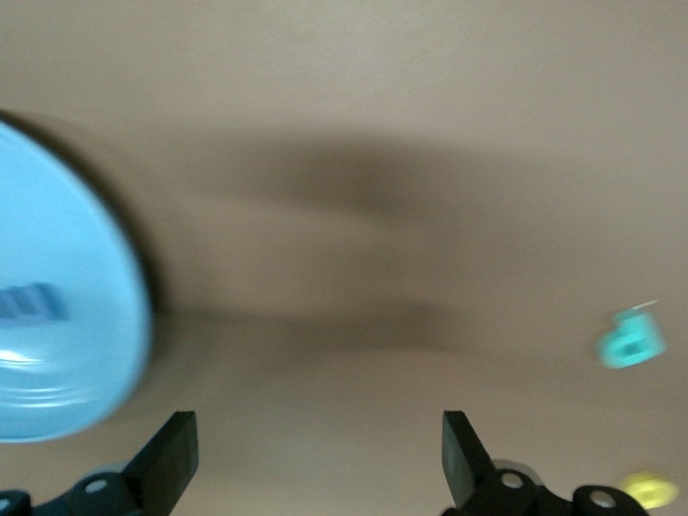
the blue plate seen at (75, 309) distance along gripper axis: 74 mm
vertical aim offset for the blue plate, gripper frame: Up by 29 mm
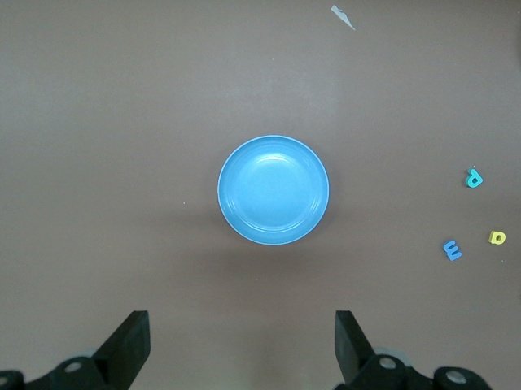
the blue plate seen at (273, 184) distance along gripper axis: 416 mm
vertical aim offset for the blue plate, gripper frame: Up by 51 mm
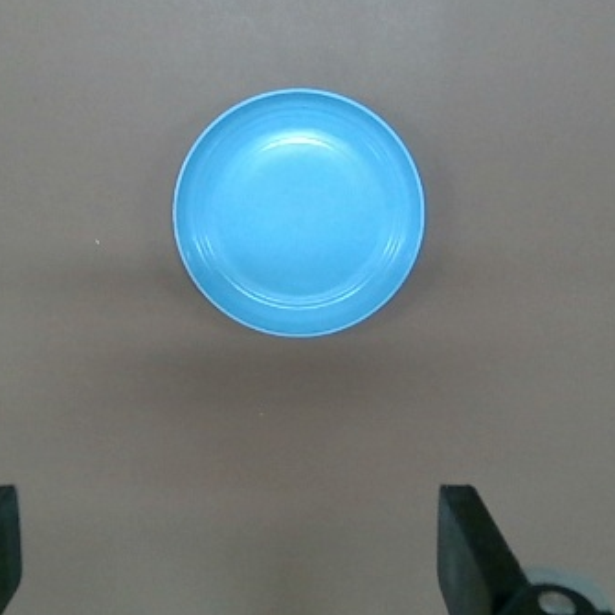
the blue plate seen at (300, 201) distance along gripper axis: 416 mm
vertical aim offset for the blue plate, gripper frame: Up by 51 mm
